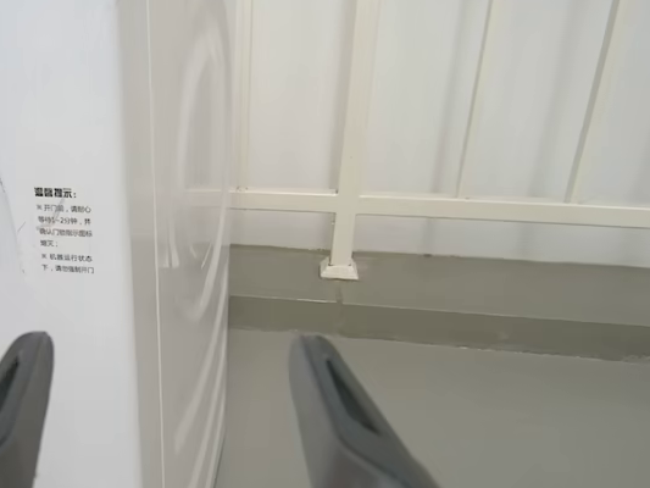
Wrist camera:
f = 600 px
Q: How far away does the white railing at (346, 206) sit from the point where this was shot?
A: The white railing at (346, 206) sits about 1.198 m away.
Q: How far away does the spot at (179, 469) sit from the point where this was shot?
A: The spot at (179, 469) sits about 0.482 m away.
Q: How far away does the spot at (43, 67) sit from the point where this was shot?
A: The spot at (43, 67) sits about 0.256 m away.
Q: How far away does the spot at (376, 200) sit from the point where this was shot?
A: The spot at (376, 200) sits about 1.197 m away.
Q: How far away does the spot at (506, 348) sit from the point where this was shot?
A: The spot at (506, 348) sits about 1.230 m away.
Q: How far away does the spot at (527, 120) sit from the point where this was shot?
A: The spot at (527, 120) sits about 1.240 m away.
